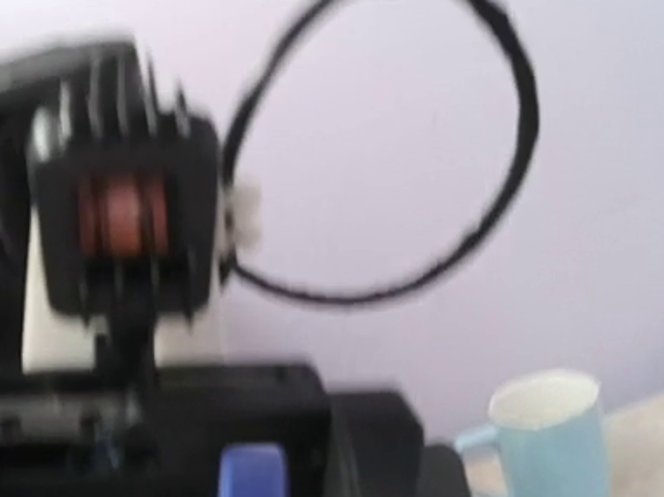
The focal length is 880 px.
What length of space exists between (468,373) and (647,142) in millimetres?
278

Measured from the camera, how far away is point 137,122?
151 millimetres

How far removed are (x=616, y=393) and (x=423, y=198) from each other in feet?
0.959

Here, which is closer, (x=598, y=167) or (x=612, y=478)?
(x=612, y=478)

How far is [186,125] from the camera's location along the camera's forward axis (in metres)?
0.153

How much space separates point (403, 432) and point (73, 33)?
1.912 feet

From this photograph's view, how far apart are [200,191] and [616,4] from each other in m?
0.727

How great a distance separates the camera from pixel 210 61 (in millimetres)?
721

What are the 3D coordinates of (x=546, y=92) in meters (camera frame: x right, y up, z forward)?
(0.195, 0.142, 0.794)

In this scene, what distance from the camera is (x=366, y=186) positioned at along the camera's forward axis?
77.3 cm

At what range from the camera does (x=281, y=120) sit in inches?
29.37

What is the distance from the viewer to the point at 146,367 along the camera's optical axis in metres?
0.213

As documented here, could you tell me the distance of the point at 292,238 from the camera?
0.767 m

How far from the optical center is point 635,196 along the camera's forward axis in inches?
32.84

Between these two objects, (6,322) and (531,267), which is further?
(531,267)

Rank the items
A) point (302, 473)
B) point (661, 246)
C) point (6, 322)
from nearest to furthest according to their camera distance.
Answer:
1. point (302, 473)
2. point (6, 322)
3. point (661, 246)

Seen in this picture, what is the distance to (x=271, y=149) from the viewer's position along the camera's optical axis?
0.749m

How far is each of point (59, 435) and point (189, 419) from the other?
32mm

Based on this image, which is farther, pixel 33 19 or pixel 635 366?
pixel 635 366

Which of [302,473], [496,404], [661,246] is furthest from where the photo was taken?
[661,246]

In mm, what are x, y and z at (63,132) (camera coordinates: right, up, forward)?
(-46, 20, 148)

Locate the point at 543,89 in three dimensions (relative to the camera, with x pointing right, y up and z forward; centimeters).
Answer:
(19.1, 14.4, 79.3)

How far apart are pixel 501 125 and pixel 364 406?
0.619 m
